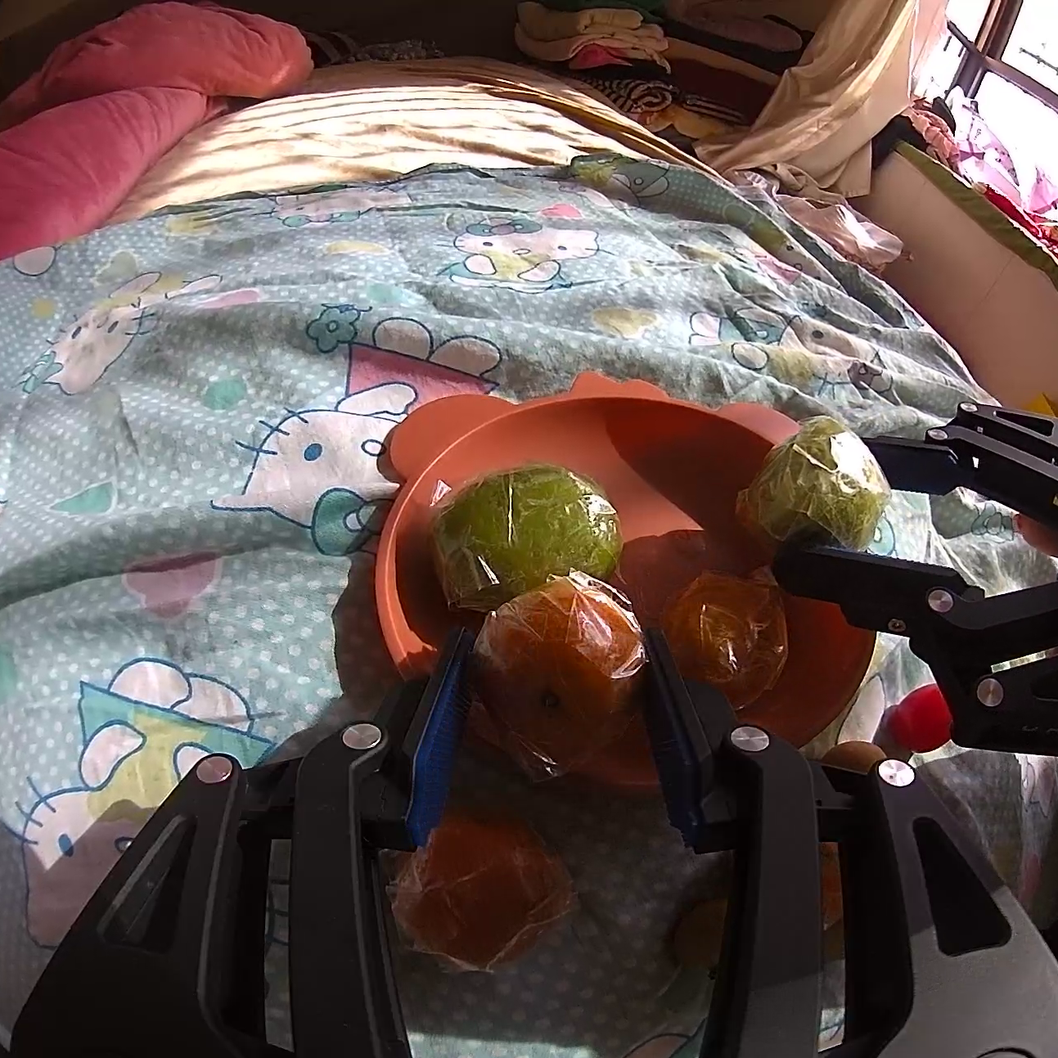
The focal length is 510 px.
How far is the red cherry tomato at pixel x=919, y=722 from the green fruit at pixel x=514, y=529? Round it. 6 inches.
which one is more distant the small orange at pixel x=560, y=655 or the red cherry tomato The red cherry tomato.
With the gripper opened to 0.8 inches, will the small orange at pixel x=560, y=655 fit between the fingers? No.
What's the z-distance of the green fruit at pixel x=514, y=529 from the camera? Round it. 5 inches.
